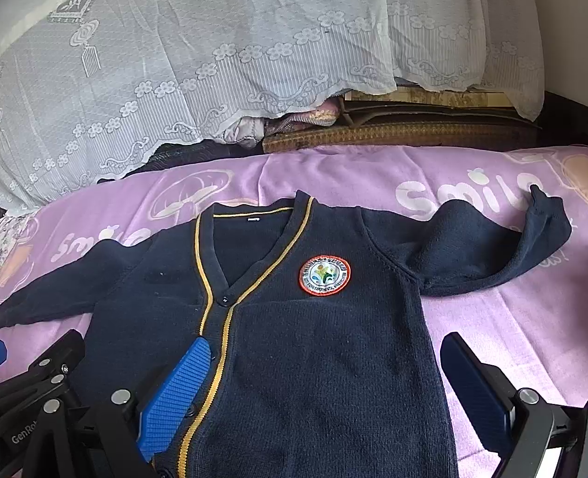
The depth of the round badge located at (325, 275) is 0.280 m.
The distance between the lens and pixel (402, 275) is 0.248 m.
From where the picture was taken, pixel (115, 130) is about 0.597 m away.
Measured in 3D, the distance from the round badge located at (325, 275) to pixel (136, 372) is 0.207 m.
The distance from the camera to pixel (205, 420) is 0.164 m.
From the lens, pixel (555, 138) is about 0.509 m away.
Between pixel (393, 180) and pixel (241, 47), the one that comes first in depth is pixel (393, 180).
